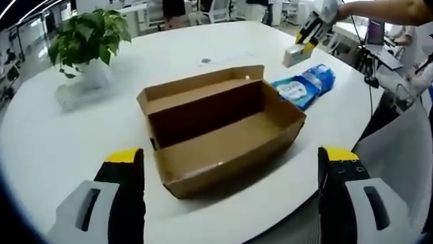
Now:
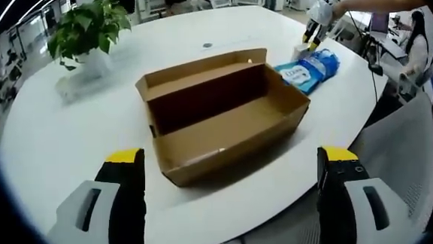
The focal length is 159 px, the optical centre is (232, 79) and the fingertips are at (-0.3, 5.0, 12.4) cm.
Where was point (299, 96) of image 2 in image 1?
[295, 112]
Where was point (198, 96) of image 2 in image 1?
[198, 111]
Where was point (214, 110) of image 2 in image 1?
[213, 124]
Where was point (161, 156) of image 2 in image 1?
[162, 168]
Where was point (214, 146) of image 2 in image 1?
[213, 159]
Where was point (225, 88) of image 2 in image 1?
[223, 104]
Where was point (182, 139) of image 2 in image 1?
[182, 152]
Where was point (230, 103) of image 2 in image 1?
[228, 118]
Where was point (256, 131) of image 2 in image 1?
[254, 145]
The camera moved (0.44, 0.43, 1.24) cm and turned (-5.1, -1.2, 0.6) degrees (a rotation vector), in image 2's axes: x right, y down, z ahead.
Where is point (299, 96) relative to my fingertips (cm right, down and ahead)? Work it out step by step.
Same point in image 1: (295, 112)
Lens distortion: small
Without the rotation = (295, 112) rotated by (5.1, 1.2, -0.6) degrees = (298, 97)
Shift in x = 298 − 299 = -1 px, too small to triangulate
Depth by eye ≈ 31.0 cm
Right of the camera ≈ 14.0 cm
Down from the camera ≈ 3.5 cm
Offset = (right, down, depth) − fingertips = (14.0, 3.5, 31.0) − (-0.3, 5.0, 12.4) = (14.3, -1.5, 18.6) cm
Between the fingers? no
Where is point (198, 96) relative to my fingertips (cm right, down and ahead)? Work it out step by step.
Same point in image 1: (198, 111)
Lens distortion: small
Without the rotation = (198, 111) rotated by (5.1, 1.2, -0.6) degrees = (202, 97)
Shift in x = 202 − 198 = 4 px, too small to triangulate
Depth by eye ≈ 33.3 cm
Right of the camera ≈ -7.2 cm
Down from the camera ≈ 3.4 cm
Offset = (right, down, depth) − fingertips = (-7.2, 3.4, 33.3) − (-0.3, 5.0, 12.4) = (-6.9, -1.6, 20.9) cm
Between the fingers? no
